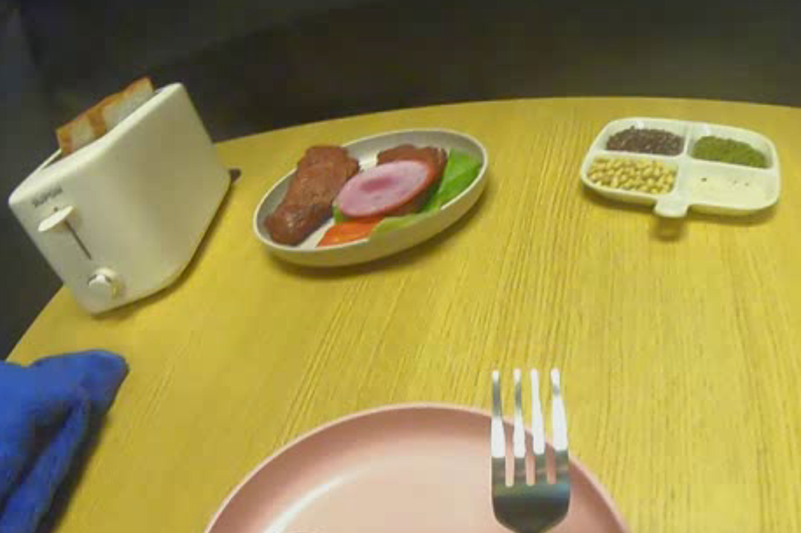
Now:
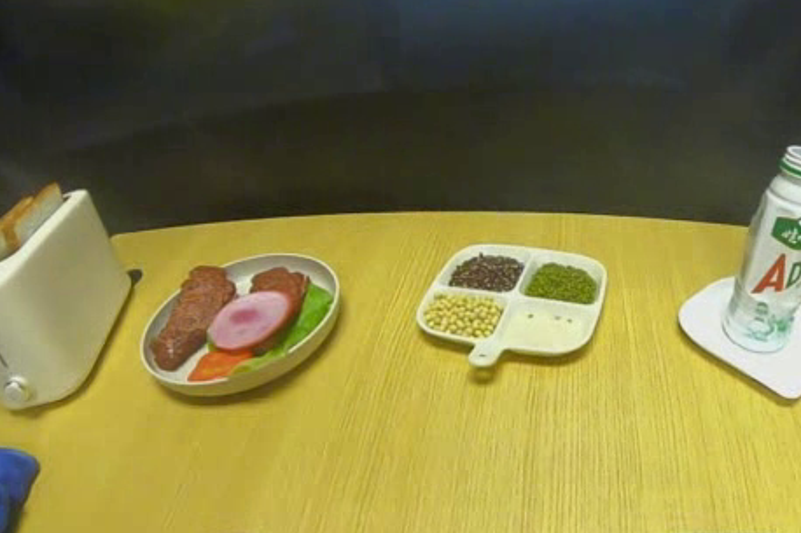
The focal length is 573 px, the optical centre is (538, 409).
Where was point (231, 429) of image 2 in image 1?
[371, 298]
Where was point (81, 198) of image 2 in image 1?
[175, 89]
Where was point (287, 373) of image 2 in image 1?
[436, 235]
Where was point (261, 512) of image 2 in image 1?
[422, 382]
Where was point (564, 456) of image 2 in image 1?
[779, 314]
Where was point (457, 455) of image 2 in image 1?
[658, 312]
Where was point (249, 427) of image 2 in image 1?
[393, 295]
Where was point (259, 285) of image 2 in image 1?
[388, 159]
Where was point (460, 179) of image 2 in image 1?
[592, 64]
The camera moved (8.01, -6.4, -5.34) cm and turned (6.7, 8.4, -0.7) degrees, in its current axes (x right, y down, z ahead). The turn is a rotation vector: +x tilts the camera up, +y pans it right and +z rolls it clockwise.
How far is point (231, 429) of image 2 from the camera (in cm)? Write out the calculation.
In image 1: (371, 298)
Lens distortion: too large to triangulate
Depth ≈ 41.5 cm
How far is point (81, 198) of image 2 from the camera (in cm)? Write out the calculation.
In image 1: (175, 89)
Lens distortion: too large to triangulate
Depth ≈ 43.6 cm
